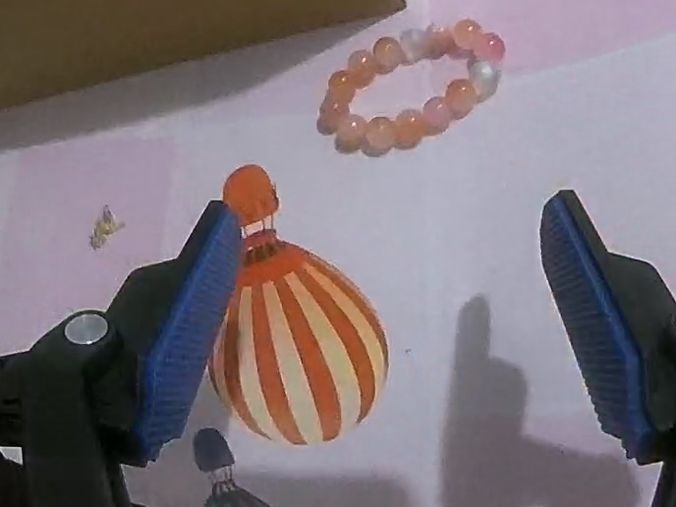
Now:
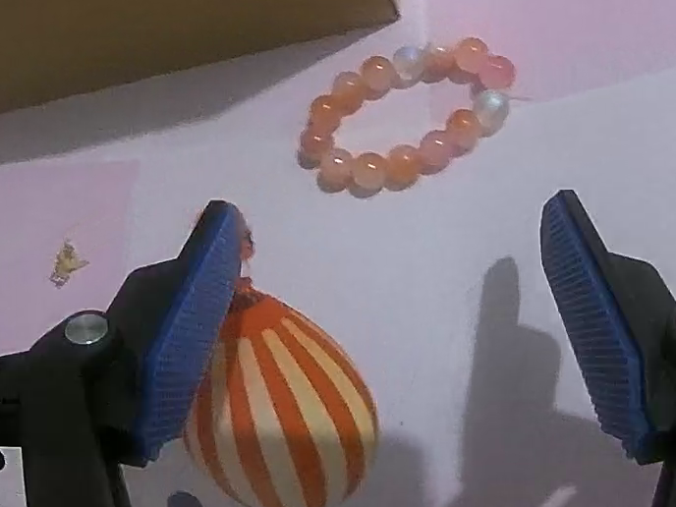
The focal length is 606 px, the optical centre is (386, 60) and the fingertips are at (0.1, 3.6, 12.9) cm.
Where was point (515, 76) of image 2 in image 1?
[505, 50]
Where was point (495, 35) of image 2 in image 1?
[488, 17]
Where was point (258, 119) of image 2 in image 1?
[282, 94]
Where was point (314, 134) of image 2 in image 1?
[332, 103]
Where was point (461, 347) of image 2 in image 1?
[461, 285]
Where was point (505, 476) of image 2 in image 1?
[501, 412]
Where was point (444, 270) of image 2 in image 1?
[445, 218]
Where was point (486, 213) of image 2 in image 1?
[481, 167]
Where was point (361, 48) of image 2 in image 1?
[372, 32]
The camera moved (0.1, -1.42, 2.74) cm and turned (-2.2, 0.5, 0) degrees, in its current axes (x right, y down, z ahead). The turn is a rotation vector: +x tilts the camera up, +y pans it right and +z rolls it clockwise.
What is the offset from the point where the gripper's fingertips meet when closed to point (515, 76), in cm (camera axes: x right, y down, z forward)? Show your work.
In image 1: (505, 50)
Lens distortion: small
Without the rotation = (505, 50) rotated by (2.2, -0.5, 0) degrees = (500, 27)
Disparity in y = 27 - 76 = -49 px
Pixels from centre = 27 - 60 = -33 px
Depth = (focal length · move down - pixels from centre · move ahead) / disparity = (606 · (-1.42) - (-33) · 2.74) / (-49) = (-860.52 - (-90.42)) / (-49) = -770.1 / (-49) = 15.7 cm
Right of the camera = (x - centre x) · depth / focal length = (515 - 386) · 15.7 / 606 = 3.3 cm
Down from the camera = (y - centre y) · depth / focal length = (76 - 60) · 15.7 / 606 = 0.4 cm
Offset = (right, down, depth) - fingertips = (3.3, 0.4, 15.7) - (0.1, 3.6, 12.9) = (3.2, -3.2, 2.8) cm
Between the fingers? no
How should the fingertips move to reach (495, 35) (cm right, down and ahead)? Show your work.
In image 1: (488, 17)
Lens distortion: small
Without the rotation = (488, 17) rotated by (2.2, -0.5, 0) degrees = (483, -6)
Disparity in y = -6 - 35 = -41 px
Pixels from centre = -6 - 60 = -66 px
Depth = (focal length · move down - pixels from centre · move ahead) / disparity = (606 · (-1.42) - (-66) · 2.74) / (-41) = (-860.52 - (-180.84)) / (-41) = -679.68 / (-41) = 16.6 cm
Right of the camera = (x - centre x) · depth / focal length = (495 - 386) · 16.6 / 606 = 3.0 cm
Down from the camera = (y - centre y) · depth / focal length = (35 - 60) · 16.6 / 606 = -0.7 cm
Offset = (right, down, depth) - fingertips = (3.0, -0.7, 16.6) - (0.1, 3.6, 12.9) = (2.9, -4.3, 3.7) cm
Between the fingers? no
